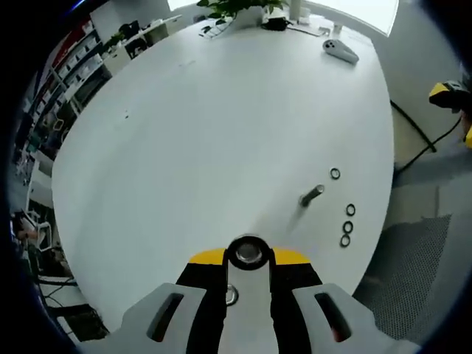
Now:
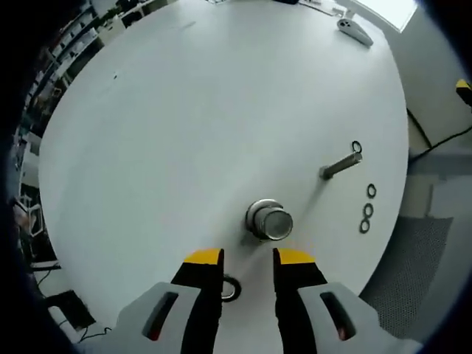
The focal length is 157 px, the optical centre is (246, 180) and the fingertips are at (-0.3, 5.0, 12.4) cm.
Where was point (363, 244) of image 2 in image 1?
[346, 257]
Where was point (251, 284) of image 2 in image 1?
[248, 291]
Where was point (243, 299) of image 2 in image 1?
[241, 306]
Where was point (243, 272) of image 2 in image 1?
[240, 281]
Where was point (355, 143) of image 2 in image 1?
[334, 170]
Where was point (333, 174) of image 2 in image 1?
[311, 200]
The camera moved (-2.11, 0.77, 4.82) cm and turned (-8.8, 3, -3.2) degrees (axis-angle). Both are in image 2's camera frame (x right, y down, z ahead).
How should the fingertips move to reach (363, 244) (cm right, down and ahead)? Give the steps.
Same point in image 1: (346, 257)
Lens distortion: too large to triangulate
Estimated depth ≈ 14.3 cm
Right of the camera ≈ 14.7 cm
Down from the camera ≈ 8.0 cm
From the fingertips = (right, down, depth) − fingertips = (14.7, 8.0, 14.3) − (-0.3, 5.0, 12.4) = (15.0, 3.0, 1.9) cm
Between the fingers? no
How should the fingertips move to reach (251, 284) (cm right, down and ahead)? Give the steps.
Same point in image 1: (248, 291)
Lens distortion: too large to triangulate
Estimated depth ≈ 13.7 cm
Right of the camera ≈ 0.5 cm
Down from the camera ≈ 10.8 cm
From the fingertips = (right, down, depth) − fingertips = (0.5, 10.8, 13.7) − (-0.3, 5.0, 12.4) = (0.8, 5.8, 1.3) cm
Between the fingers? no
